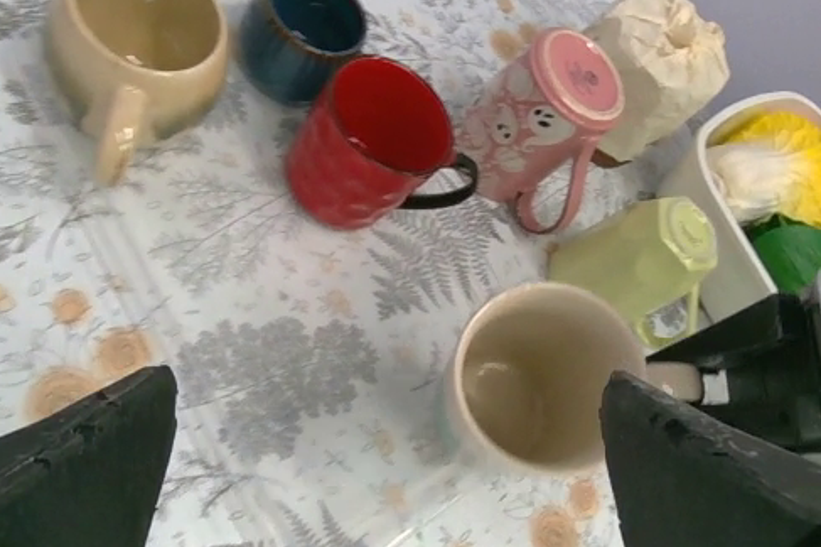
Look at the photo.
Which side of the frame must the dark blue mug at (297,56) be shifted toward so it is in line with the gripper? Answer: right
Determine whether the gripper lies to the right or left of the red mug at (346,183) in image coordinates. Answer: right
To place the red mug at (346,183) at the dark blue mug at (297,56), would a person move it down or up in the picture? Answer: up
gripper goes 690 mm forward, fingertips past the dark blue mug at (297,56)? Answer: yes
